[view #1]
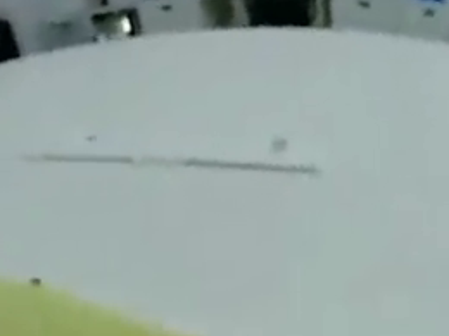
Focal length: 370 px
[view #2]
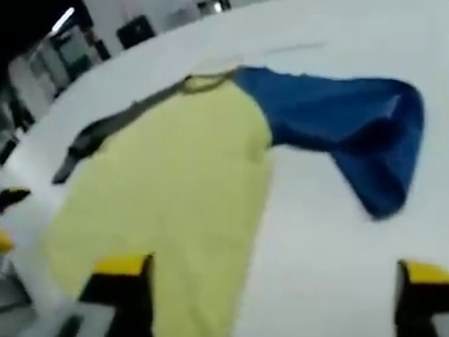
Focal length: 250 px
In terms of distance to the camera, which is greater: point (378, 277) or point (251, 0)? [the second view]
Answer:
Point (251, 0).
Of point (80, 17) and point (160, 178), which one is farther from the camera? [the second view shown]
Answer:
Point (80, 17).
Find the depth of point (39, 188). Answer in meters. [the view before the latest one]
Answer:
About 0.309 meters.
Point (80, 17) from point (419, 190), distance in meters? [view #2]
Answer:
About 3.828 meters.
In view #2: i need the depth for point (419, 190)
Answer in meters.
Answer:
About 0.152 meters.
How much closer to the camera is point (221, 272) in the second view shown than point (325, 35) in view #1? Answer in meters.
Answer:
0.559 meters.
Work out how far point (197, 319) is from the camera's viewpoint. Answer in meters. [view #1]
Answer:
About 0.181 meters.
